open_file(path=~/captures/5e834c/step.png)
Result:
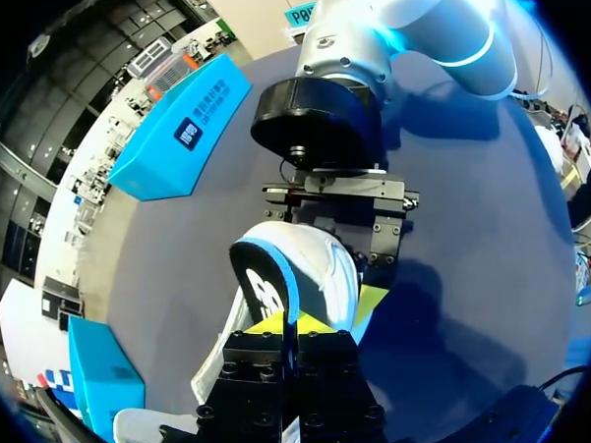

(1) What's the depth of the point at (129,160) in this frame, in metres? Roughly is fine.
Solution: 0.45 m.
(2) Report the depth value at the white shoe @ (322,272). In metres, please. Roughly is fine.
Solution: 0.10 m.
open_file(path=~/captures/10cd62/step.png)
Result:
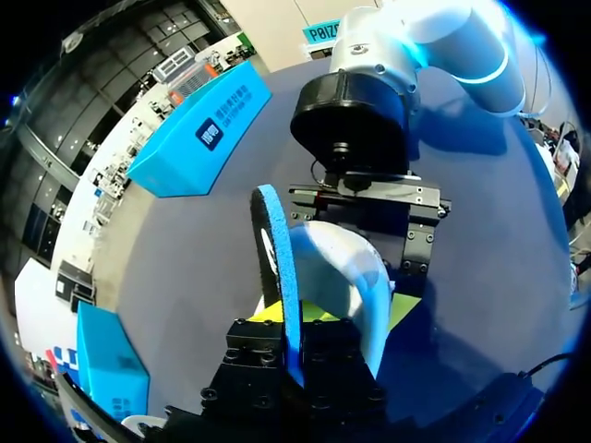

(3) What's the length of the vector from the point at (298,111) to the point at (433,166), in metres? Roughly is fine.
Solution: 0.20 m.
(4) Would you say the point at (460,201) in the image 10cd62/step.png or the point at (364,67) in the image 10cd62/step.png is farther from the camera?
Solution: The point at (460,201) in the image 10cd62/step.png.
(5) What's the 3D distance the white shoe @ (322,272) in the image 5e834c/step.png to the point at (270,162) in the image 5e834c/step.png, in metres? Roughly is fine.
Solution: 0.24 m.
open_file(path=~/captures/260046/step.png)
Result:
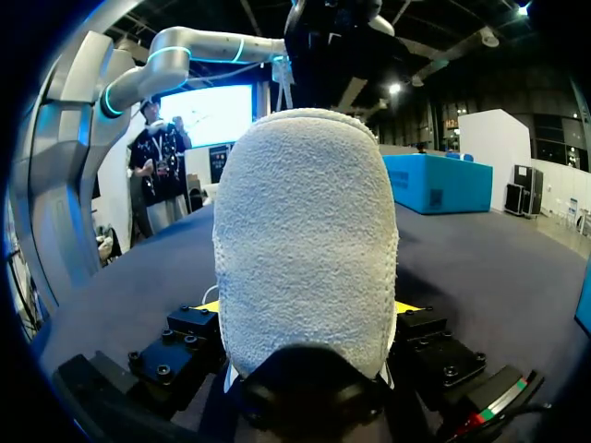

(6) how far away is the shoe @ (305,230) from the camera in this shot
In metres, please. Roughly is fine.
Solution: 0.05 m.
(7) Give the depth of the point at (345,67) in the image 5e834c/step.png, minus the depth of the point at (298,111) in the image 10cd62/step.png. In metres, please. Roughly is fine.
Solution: 0.04 m.
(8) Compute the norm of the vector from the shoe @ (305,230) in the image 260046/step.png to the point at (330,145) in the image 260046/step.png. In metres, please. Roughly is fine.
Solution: 0.03 m.
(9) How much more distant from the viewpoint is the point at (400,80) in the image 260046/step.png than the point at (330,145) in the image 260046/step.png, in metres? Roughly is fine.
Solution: 4.29 m.
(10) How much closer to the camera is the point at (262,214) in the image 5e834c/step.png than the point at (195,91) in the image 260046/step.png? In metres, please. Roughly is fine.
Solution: 1.11 m.
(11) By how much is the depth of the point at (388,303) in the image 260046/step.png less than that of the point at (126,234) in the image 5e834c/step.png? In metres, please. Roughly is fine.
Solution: 0.42 m.
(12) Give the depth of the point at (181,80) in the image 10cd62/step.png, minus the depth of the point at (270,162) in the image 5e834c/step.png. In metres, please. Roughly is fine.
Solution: 1.54 m.
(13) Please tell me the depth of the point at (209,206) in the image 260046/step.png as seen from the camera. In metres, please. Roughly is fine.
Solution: 0.62 m.
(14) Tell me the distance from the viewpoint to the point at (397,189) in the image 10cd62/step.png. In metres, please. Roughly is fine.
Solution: 0.12 m.
